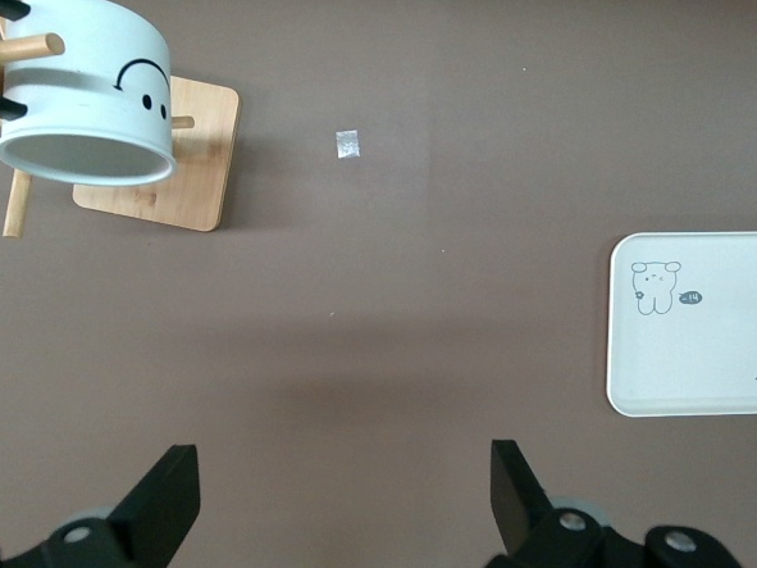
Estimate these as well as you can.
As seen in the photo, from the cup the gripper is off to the right.
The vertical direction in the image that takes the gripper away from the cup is down.
